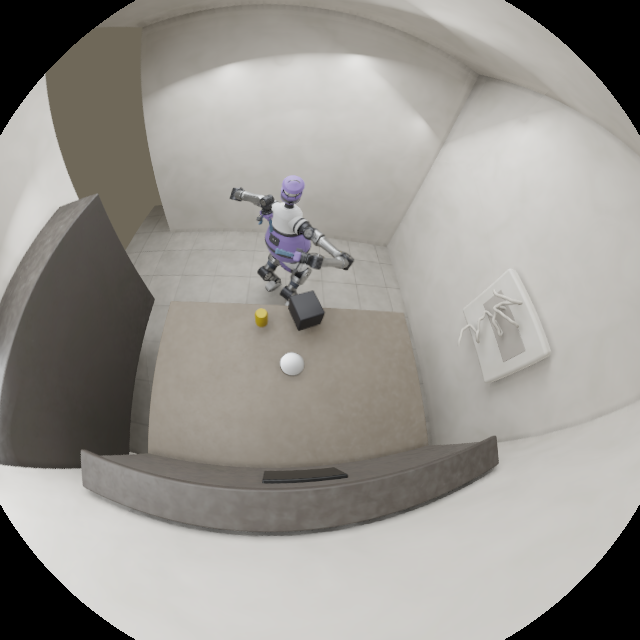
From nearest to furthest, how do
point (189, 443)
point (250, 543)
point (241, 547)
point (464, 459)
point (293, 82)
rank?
1. point (241, 547)
2. point (250, 543)
3. point (464, 459)
4. point (189, 443)
5. point (293, 82)

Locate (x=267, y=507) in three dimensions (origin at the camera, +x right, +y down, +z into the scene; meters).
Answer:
(-0.170, 0.607, 0.527)

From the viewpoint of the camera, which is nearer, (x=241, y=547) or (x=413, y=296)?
(x=241, y=547)

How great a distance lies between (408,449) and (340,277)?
7.111 ft

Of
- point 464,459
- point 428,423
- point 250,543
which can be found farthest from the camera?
point 428,423

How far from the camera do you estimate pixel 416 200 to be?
2.488 m

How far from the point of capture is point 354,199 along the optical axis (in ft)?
8.484

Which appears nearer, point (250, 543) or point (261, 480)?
point (250, 543)

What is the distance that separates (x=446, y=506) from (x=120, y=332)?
2047 mm

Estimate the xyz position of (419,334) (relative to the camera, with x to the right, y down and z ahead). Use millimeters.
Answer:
(1208, 176, 2516)

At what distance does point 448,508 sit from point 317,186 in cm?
304.1

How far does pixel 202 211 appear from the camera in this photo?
2492mm

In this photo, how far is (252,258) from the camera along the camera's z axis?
2716 mm

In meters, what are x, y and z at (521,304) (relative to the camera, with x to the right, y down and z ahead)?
(1.311, -0.101, 1.027)

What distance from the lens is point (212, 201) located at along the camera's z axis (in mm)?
2388

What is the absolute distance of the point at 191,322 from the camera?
138.9cm

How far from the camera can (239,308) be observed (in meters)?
1.520

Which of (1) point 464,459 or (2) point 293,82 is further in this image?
(2) point 293,82

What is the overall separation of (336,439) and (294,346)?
0.665 metres

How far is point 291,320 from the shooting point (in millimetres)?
1561

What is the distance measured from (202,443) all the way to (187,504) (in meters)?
0.650

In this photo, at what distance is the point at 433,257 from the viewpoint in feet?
7.404

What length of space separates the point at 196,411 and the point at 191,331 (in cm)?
54.6
